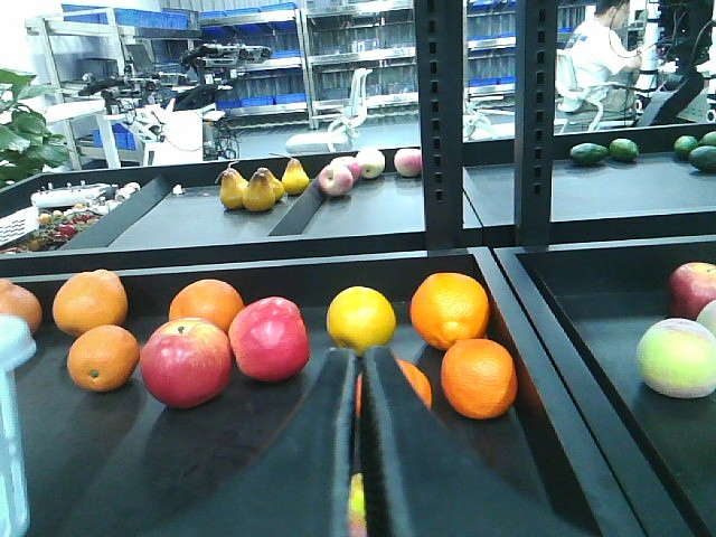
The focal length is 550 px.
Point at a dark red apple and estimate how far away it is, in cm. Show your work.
Pixel: (185, 358)
Endpoints: (143, 373), (230, 351)
Size in pixels = √((230 - 143)² + (373 - 351)²) = 90 px
Actual size ≈ 9.0 cm
Distance = focal length × actual size / size in pixels = 550 × 9.0 / 90 = 55.0 cm
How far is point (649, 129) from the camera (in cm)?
147.6
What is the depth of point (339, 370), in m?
0.10
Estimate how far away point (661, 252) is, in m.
0.75
